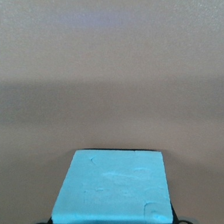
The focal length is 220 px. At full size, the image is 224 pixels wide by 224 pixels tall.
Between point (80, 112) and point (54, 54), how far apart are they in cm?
4.3

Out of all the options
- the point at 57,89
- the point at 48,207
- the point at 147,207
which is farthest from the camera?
the point at 48,207

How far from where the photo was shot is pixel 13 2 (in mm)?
148

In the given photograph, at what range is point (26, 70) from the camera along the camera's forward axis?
15.7 cm

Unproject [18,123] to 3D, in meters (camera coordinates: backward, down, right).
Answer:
(-0.170, 0.008, -0.068)

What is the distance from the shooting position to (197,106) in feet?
0.502

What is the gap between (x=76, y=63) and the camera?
15.3cm

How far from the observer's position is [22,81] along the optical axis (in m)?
0.160

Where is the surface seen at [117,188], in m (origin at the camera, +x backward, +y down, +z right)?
(-0.125, 0.043, 0.003)

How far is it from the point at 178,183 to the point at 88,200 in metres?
0.087

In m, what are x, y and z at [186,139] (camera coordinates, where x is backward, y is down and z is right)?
(-0.161, 0.021, 0.055)

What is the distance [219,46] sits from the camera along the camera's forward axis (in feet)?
0.462

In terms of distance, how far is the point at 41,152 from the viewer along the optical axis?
175mm

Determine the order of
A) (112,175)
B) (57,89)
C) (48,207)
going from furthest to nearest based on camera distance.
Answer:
(48,207)
(57,89)
(112,175)

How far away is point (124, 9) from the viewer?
5.55 inches

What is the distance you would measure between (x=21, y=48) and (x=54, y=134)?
2.46 inches

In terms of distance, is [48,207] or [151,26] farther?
[48,207]

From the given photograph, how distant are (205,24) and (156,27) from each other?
0.031 meters

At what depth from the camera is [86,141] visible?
170 millimetres

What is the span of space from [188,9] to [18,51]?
0.113 m

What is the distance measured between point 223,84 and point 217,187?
0.083m

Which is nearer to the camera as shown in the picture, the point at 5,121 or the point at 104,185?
the point at 104,185

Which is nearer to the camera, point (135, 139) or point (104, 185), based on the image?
point (104, 185)
